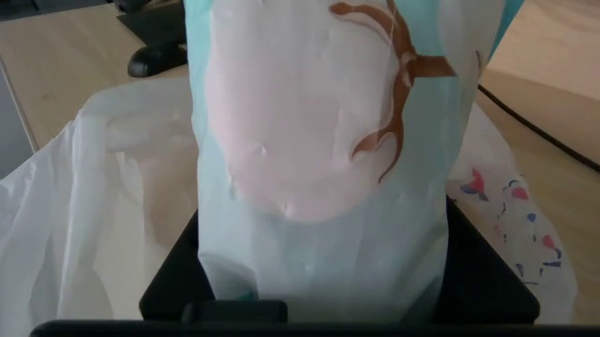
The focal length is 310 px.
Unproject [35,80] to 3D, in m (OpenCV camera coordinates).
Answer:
(-0.317, -0.111, 0.363)

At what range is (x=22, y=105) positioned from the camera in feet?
1.059

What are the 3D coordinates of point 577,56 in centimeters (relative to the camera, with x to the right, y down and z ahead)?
(28.6, -12.0, 31.2)

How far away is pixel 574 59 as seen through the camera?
315mm

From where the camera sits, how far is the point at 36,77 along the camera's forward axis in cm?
36.9

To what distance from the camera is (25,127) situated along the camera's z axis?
0.951ft

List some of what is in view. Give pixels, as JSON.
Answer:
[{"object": "bag", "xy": [84, 206]}, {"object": "pack", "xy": [319, 140]}]

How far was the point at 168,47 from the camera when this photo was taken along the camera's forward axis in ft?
1.350

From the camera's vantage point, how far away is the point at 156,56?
0.391m

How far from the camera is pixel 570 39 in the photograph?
1.017 ft

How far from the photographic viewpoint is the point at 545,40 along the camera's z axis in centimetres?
32.5
